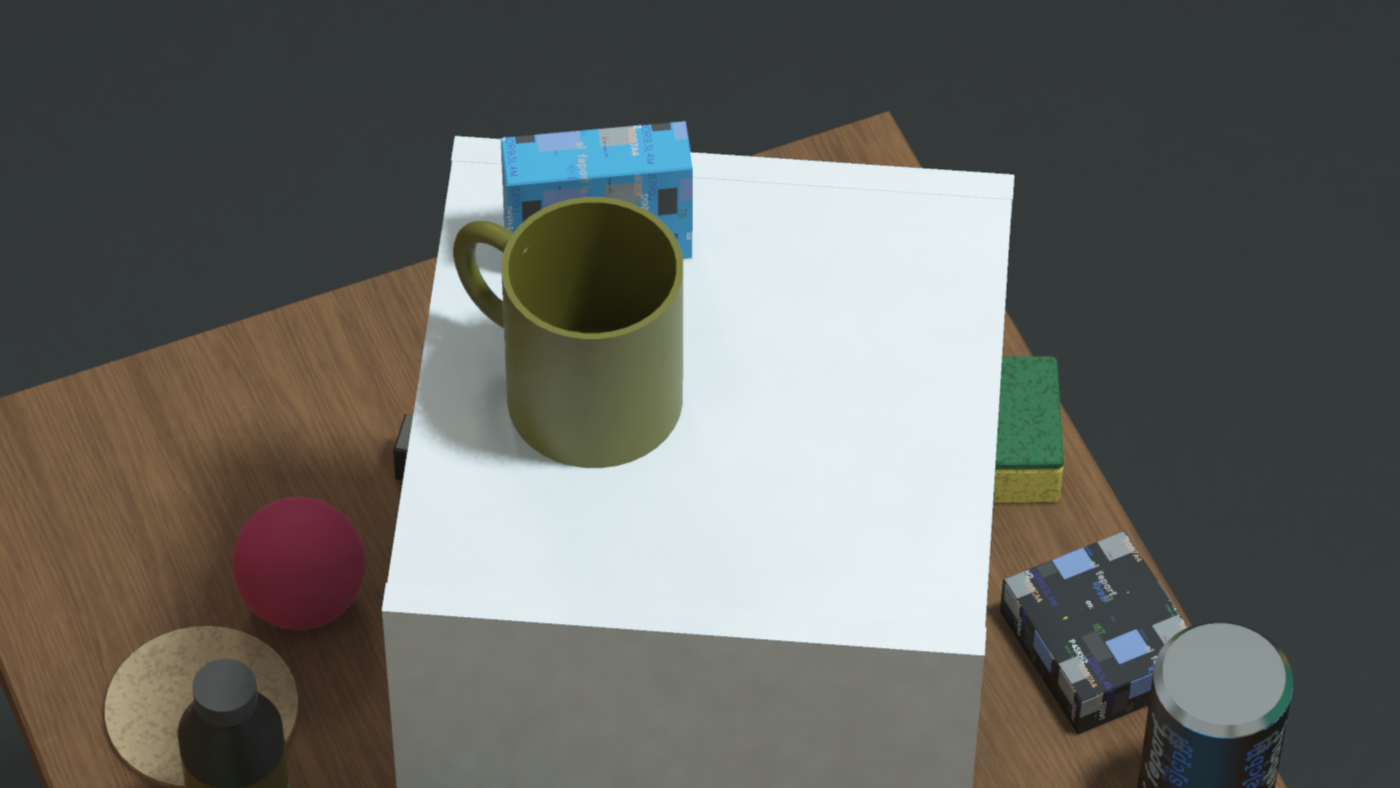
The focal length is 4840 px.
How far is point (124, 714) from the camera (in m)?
2.41
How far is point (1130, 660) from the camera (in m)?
2.40
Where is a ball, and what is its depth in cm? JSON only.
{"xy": [298, 563], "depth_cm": 239.6}
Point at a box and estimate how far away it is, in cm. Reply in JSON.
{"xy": [1092, 628], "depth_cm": 241.2}
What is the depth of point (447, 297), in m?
2.20
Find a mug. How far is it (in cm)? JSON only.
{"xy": [586, 291], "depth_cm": 216.0}
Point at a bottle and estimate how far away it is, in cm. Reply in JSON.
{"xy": [231, 732], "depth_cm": 227.8}
